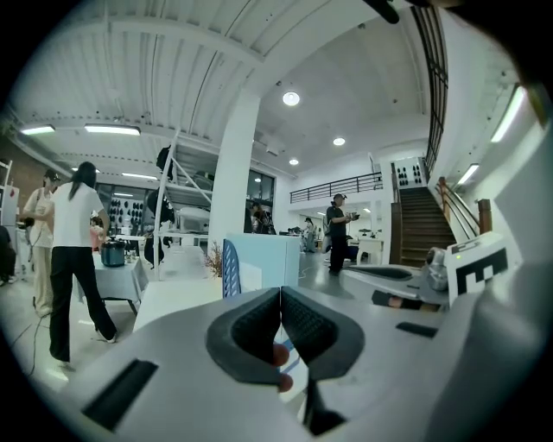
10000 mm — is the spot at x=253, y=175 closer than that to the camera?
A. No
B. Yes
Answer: B
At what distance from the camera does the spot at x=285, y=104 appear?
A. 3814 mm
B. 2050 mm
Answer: A
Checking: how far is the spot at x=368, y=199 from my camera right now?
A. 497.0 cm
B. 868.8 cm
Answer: A
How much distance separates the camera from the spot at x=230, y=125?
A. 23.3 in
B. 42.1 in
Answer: B
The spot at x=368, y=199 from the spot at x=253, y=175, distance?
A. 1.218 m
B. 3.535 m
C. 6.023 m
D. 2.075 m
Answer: C
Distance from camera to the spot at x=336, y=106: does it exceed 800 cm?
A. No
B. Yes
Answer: A
